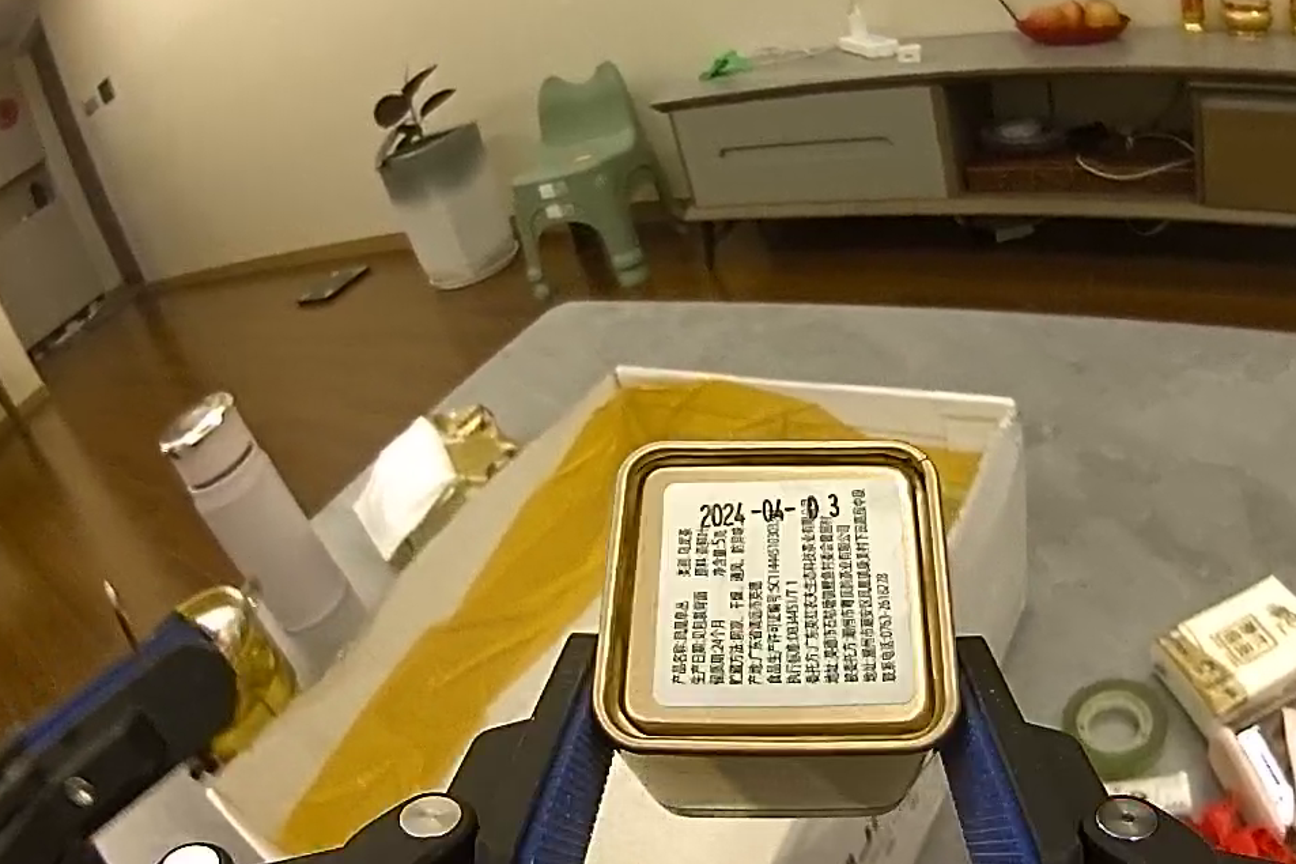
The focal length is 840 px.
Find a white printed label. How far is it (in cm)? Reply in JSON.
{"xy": [782, 583], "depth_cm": 11.0}
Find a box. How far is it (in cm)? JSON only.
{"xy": [1243, 656], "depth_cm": 31.4}
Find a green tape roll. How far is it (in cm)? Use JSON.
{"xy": [1122, 717], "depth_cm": 33.5}
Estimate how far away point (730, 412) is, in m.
0.429
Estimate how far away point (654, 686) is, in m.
0.103
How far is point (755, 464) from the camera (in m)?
0.122
